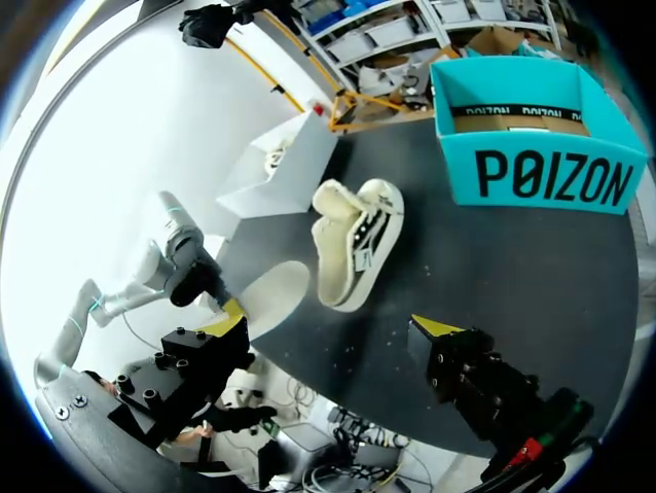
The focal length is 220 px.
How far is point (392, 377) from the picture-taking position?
0.278 meters

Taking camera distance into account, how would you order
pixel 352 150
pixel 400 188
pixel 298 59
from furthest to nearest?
pixel 298 59 > pixel 352 150 > pixel 400 188

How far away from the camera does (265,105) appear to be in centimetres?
171.9

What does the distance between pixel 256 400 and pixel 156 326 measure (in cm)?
95.9

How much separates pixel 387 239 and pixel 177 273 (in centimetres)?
36.9

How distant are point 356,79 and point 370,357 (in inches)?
109.98

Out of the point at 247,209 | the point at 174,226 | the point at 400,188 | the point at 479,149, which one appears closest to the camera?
the point at 479,149

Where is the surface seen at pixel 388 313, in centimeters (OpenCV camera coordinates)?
(9.7, 10.8, 33.2)

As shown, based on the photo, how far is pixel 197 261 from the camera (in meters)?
0.305

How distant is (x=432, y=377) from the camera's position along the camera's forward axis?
7.1 centimetres

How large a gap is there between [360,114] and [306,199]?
1932mm

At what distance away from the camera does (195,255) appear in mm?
320

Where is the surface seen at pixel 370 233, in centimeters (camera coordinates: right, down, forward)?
(6.8, -2.1, 34.5)

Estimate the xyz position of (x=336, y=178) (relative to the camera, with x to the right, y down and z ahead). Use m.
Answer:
(0.023, -0.183, 0.567)

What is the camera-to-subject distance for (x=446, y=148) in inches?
9.26

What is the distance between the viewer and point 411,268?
1.118ft

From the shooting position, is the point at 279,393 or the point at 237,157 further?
the point at 237,157

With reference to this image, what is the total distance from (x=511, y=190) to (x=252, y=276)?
647mm

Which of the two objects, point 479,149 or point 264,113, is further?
point 264,113

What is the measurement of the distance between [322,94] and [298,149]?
6.326 feet

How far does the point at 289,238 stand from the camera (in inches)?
22.70

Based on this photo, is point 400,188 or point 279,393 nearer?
point 400,188

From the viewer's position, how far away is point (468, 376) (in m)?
0.049
